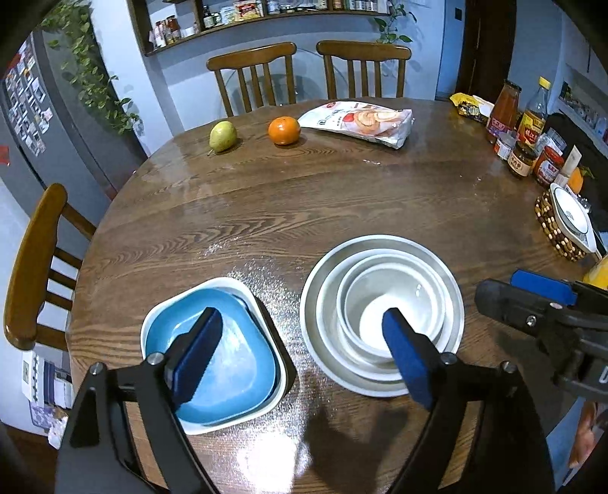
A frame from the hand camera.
pixel (x=296, y=73)-pixel (x=479, y=340) closer to camera:
pixel (x=479, y=340)
camera depth of pixel (x=313, y=297) (m):
0.183
camera-to-pixel (x=404, y=226) distance (m):
0.280
sensor-to-pixel (x=406, y=102) distance (m):
0.513
pixel (x=409, y=160) distance from lens (m):
0.357
distance camera to pixel (x=293, y=246) (m):
0.277
